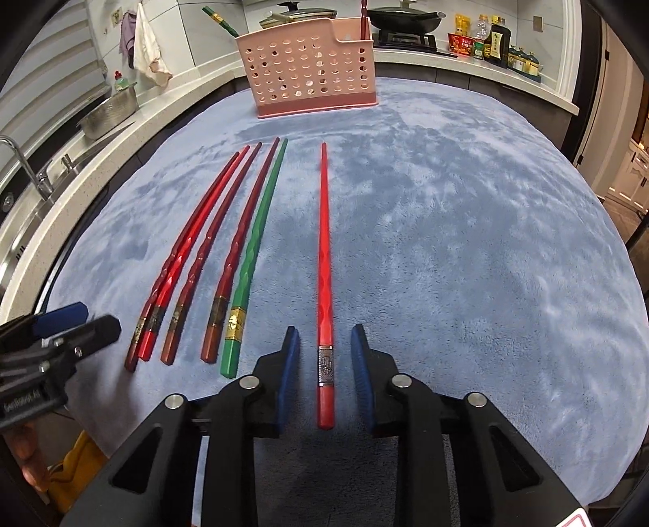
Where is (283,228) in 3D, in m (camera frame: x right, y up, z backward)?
(-0.030, 0.031, -0.173)

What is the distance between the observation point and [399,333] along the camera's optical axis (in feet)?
0.40

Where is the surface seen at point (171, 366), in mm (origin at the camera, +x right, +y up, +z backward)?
(-94, -57, -125)

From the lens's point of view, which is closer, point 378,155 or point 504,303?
point 504,303

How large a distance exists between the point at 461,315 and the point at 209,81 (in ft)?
2.68

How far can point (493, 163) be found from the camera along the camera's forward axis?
0.19 meters

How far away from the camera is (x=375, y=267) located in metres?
0.14

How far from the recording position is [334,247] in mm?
157

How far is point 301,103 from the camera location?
1.003 ft

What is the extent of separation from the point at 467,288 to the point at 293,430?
0.12m

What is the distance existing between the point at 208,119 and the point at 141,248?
338mm

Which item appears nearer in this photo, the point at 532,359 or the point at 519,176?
the point at 532,359

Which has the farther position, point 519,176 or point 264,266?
point 519,176

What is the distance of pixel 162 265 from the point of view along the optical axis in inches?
6.70

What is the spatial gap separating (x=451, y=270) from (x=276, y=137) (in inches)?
9.59

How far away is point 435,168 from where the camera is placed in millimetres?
192

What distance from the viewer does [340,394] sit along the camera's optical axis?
0.11 metres

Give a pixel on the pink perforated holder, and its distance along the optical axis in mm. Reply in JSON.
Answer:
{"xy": [310, 69], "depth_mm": 259}
